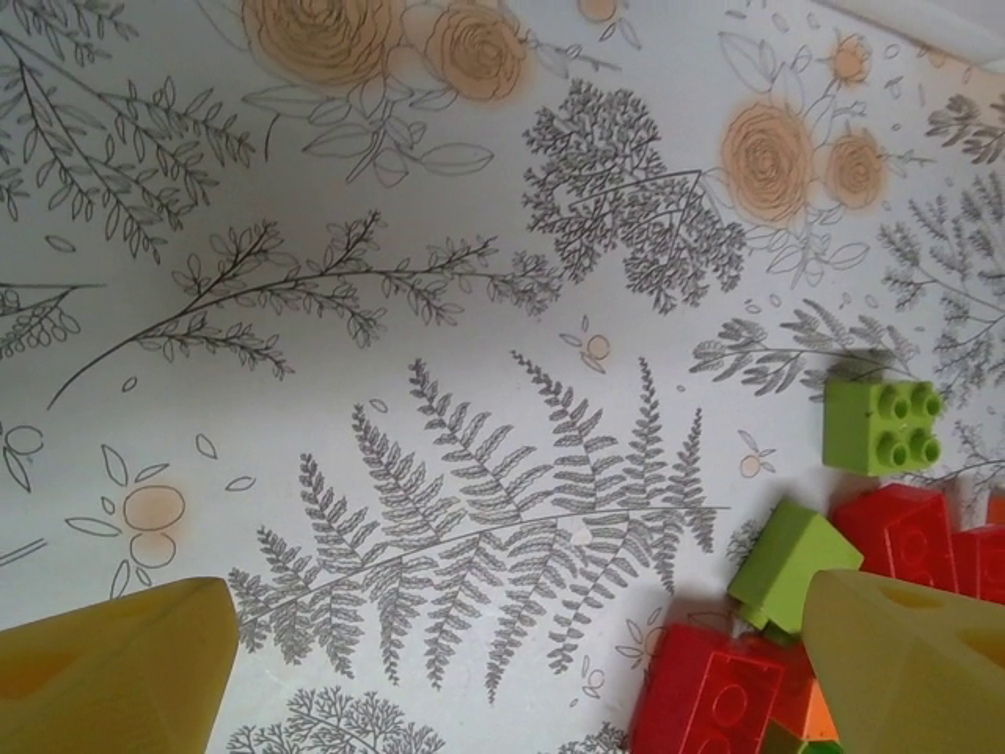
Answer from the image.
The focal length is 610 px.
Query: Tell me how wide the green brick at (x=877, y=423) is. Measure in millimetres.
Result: ~36mm
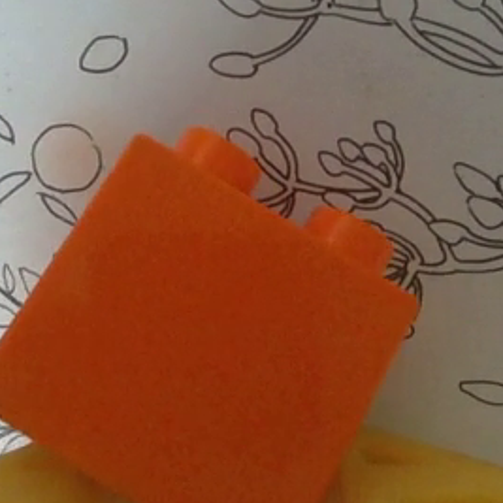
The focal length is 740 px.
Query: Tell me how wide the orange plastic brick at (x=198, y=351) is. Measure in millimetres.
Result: ~33mm
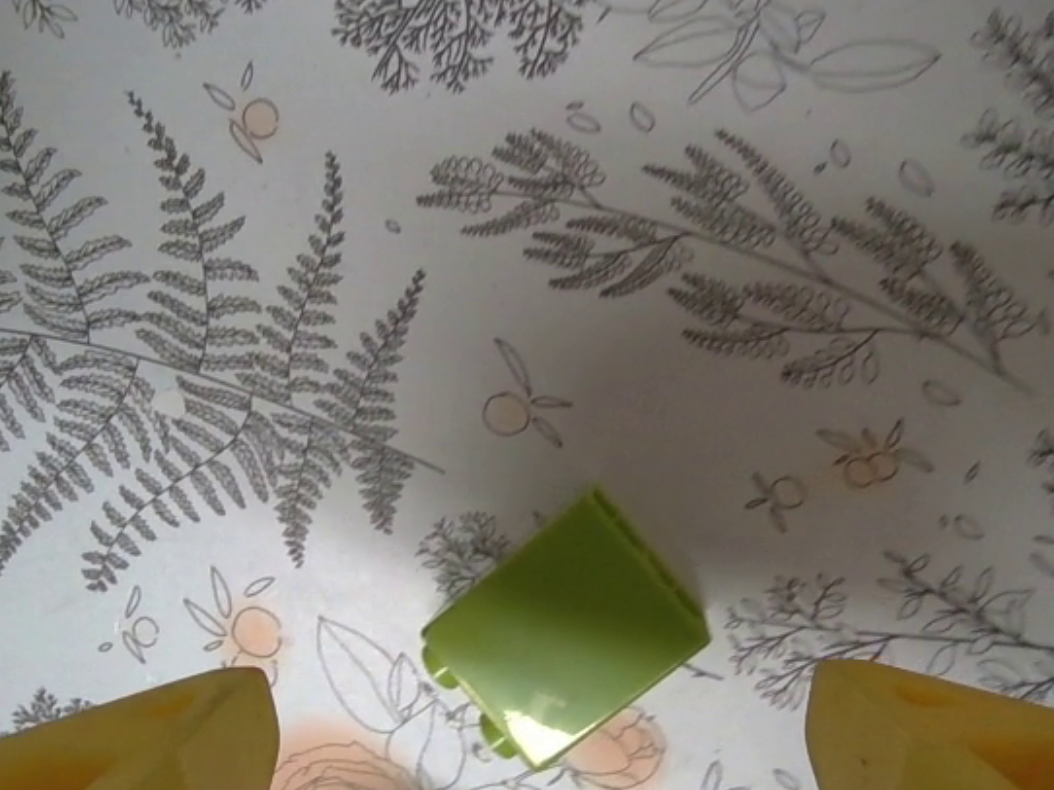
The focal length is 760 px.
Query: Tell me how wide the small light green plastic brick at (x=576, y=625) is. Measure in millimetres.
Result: ~39mm
